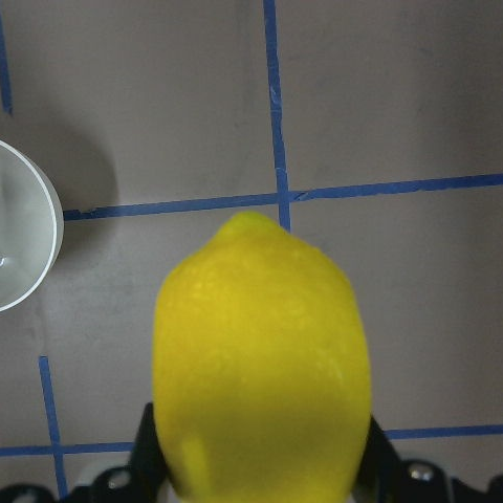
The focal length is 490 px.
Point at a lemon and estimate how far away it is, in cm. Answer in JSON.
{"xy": [261, 366], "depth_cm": 11.9}
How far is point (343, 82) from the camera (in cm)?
42.5
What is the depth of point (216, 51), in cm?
42.8
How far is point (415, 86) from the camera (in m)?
0.422
